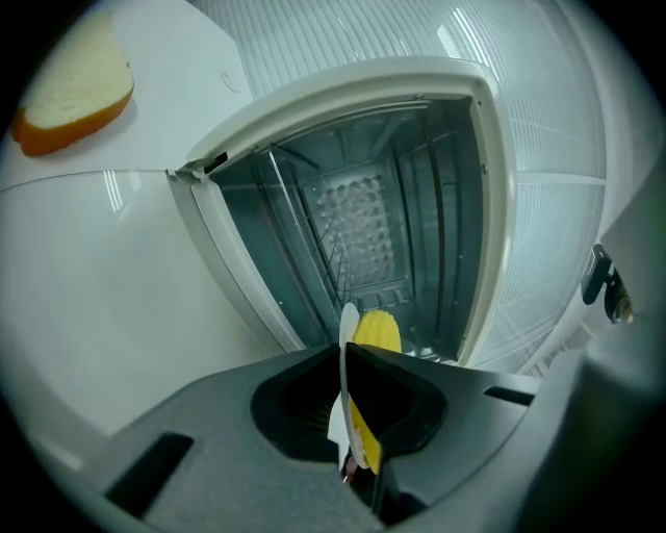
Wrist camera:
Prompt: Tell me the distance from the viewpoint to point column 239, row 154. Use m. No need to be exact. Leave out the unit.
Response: 0.10

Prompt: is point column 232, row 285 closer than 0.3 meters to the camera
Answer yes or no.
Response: yes

